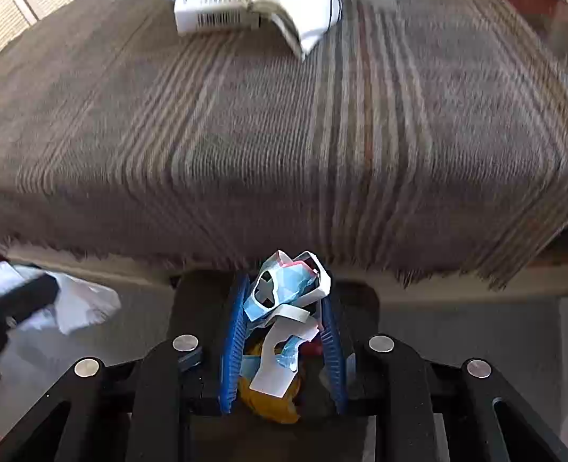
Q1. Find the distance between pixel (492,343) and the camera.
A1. 40.6 centimeters.

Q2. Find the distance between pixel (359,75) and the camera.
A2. 16.8 centimeters.

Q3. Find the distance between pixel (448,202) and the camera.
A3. 15.3 centimeters.

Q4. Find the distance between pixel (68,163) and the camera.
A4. 19.2 centimeters.

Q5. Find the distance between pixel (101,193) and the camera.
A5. 18.8 centimeters.

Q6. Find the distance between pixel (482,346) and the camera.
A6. 40.8 centimeters.

